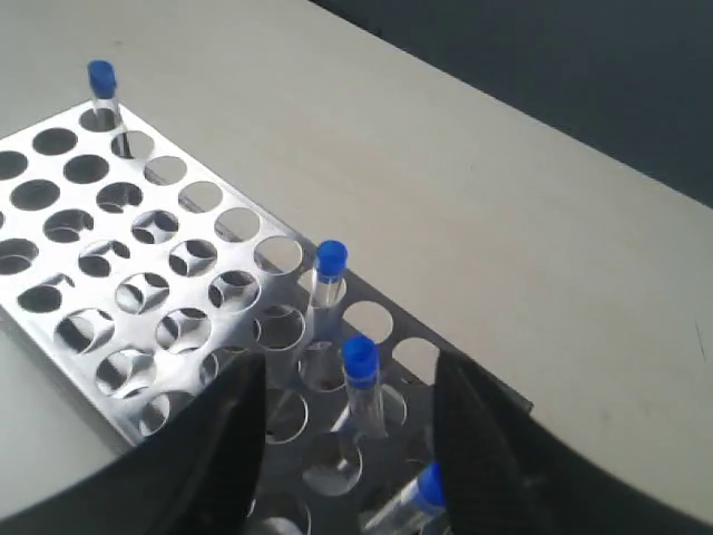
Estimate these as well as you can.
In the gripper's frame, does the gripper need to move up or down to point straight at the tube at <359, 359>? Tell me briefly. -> Move down.
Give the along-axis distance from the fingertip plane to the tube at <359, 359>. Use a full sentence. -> Only counting the approach direction, the tube at <359, 359> is forward of the fingertip plane by 2.1 inches.
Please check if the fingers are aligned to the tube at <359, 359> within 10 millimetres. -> nope
